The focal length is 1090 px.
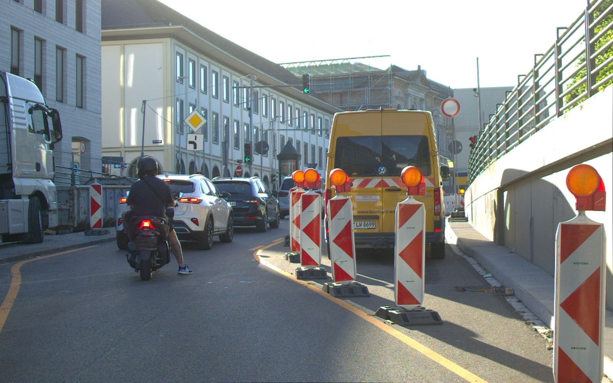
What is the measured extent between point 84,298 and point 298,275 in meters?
3.82

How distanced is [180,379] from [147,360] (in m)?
0.87

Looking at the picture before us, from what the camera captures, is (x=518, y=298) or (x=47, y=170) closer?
(x=518, y=298)

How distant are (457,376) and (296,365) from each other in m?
1.28

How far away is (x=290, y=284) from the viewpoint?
48.0ft

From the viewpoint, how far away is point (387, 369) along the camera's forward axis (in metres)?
8.42

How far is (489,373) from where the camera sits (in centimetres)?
819

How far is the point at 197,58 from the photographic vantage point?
231ft

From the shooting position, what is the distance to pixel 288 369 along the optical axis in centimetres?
841

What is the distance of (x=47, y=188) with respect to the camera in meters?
22.4

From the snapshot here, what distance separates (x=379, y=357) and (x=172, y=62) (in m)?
60.1

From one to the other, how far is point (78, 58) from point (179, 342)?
43.7 meters

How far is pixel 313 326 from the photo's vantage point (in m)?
10.7

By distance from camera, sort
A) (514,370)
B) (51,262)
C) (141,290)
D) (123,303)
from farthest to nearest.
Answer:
(51,262), (141,290), (123,303), (514,370)

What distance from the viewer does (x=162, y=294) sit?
13420mm

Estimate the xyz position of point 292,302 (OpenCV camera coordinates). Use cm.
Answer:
(-14, 133, 1272)

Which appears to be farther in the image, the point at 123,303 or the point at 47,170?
the point at 47,170

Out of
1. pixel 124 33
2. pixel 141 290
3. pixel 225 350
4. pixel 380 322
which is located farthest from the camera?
pixel 124 33

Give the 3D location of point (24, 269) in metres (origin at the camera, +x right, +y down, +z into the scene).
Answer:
(-4.27, 1.25, 16.68)

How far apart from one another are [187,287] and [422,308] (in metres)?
4.33

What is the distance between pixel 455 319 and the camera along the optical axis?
1115 cm

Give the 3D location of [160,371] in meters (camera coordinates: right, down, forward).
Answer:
(-1.08, 1.37, 8.25)

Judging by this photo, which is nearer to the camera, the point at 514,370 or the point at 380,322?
the point at 514,370
